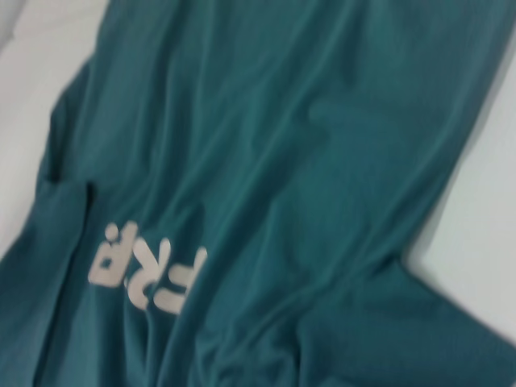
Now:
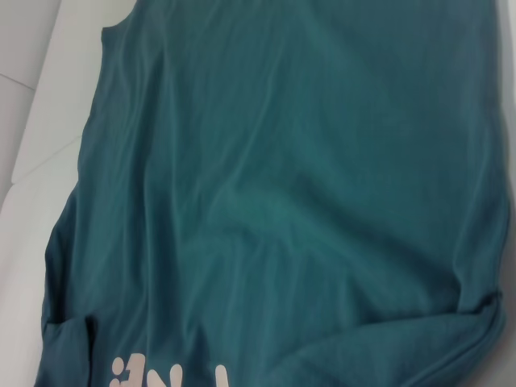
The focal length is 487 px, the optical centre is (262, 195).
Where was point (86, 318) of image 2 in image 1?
[86, 184]
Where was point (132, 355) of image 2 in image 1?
[127, 224]
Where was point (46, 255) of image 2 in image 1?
[51, 115]
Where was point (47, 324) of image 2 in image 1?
[44, 180]
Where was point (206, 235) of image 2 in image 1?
[226, 135]
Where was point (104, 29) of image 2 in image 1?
out of view
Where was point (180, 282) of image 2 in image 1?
[190, 171]
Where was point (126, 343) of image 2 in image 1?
[124, 214]
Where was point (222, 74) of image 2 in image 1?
out of view
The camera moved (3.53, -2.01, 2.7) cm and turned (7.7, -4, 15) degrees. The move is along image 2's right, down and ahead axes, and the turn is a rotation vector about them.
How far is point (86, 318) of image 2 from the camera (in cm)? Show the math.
Match in image 1: (86, 184)
Lens distortion: small
With the camera's turn undone = (86, 184) rotated by (-7.7, 4, -15) degrees = (133, 290)
Disparity in x = 133 - 86 = 47 px
Pixels from centre = 133 - 262 = -129 px
Depth = (focal length · move right - pixels from centre · move ahead) / disparity = (487 · 3.53 - (-129) · 2.7) / 47 = (1719.11 - (-348.3)) / 47 = 2067.41 / 47 = 44.0 cm
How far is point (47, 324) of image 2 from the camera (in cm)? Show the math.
Match in image 1: (44, 180)
Lens distortion: small
With the camera's turn undone = (44, 180) rotated by (-7.7, 4, -15) degrees = (93, 296)
Disparity in x = 93 - 47 = 46 px
Pixels from centre = 93 - 262 = -169 px
Depth = (focal length · move right - pixels from centre · move ahead) / disparity = (487 · 3.53 - (-169) · 2.7) / 46 = (1719.11 - (-456.3)) / 46 = 2175.41 / 46 = 47.3 cm
